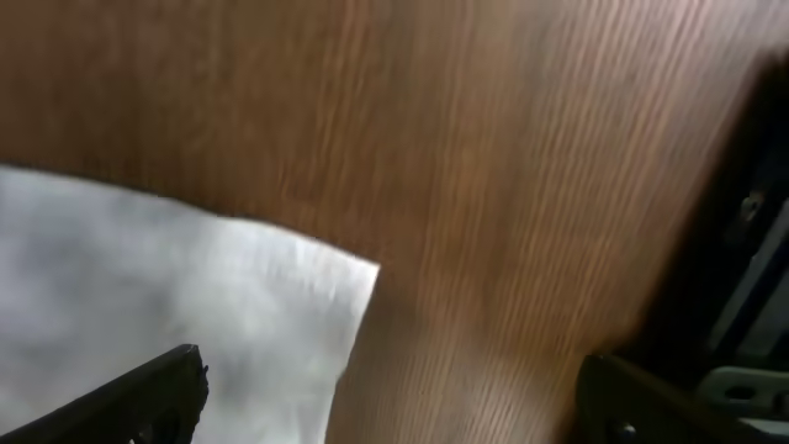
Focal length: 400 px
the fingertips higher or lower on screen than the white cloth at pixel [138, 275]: lower
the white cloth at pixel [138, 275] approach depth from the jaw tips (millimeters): 54
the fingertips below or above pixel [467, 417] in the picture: above
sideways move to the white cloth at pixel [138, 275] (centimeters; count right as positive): -9.5
